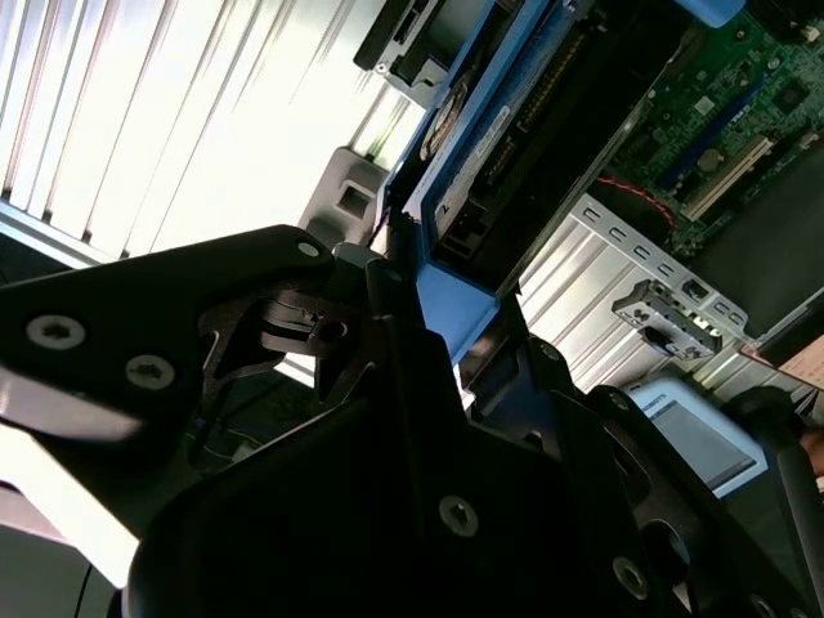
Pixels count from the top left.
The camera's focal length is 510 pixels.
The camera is 46.9 centimeters above the tabletop.
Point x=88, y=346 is 41.6 centimeters above the tabletop.
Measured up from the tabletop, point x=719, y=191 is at 3.1 centimeters.
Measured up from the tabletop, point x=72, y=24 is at 0.0 centimeters.
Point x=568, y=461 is 40.8 centimeters above the tabletop.
